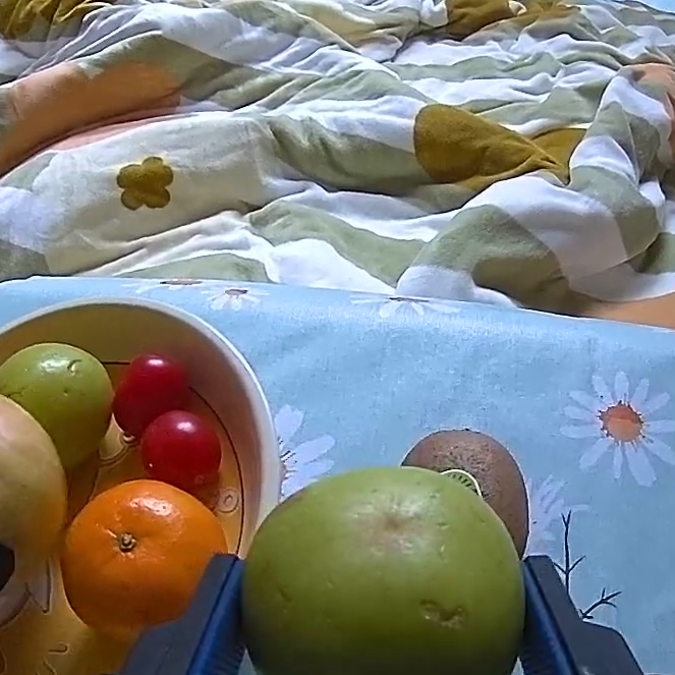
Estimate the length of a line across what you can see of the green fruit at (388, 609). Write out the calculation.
True span ≈ 4.7 cm
Endpoints: (243, 614), (523, 605)
Apparent span = √((523 − 243)² + (614 − 605)²) = 280 px
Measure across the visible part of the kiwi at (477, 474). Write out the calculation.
True span ≈ 4.6 cm
Endpoints: (428, 435), (529, 514)
Apparent span = √((529 − 428)² + (514 − 435)²) = 128 px
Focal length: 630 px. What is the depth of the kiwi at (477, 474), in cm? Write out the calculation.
Distance = focal length × true span / apparent span = 630 × 4.6 / 128 = 22.6 cm
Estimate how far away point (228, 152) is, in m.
0.62
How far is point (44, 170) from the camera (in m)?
0.62
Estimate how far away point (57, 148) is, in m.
0.65
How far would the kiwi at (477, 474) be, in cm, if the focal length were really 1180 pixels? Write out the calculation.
Distance = focal length × true span / apparent span = 1180 × 4.6 / 128 = 42.4 cm
